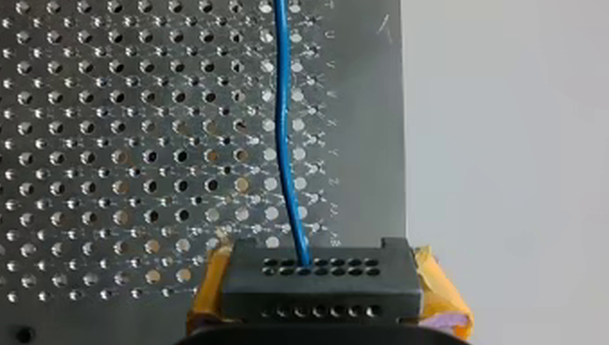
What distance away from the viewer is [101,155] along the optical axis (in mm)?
362

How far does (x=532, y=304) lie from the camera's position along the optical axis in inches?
15.38

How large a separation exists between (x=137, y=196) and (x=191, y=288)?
71 mm

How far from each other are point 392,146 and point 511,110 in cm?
9.1

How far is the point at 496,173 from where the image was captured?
38.3cm

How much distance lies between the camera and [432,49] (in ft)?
1.244

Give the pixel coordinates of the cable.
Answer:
(282, 124)

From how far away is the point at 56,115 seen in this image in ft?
1.190

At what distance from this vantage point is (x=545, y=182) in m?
0.386

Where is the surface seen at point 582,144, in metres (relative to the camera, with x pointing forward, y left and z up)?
(0.386, -0.199, 0.020)

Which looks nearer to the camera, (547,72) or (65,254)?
(65,254)

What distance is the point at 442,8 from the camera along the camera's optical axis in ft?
1.249

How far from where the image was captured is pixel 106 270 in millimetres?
358

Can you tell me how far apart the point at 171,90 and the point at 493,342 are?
0.951 ft

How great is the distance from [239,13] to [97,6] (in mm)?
94

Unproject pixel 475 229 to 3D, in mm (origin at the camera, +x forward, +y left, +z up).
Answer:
(384, -122, -40)

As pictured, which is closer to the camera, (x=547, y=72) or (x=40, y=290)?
(x=40, y=290)
